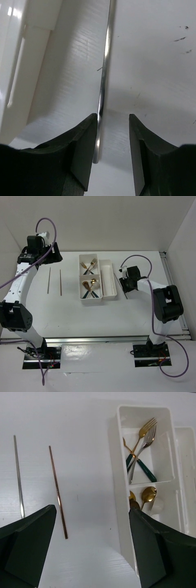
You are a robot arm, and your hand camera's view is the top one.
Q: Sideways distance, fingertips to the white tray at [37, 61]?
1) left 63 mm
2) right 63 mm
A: 1) left 63 mm
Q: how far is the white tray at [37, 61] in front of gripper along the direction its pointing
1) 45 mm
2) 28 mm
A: 2) 28 mm
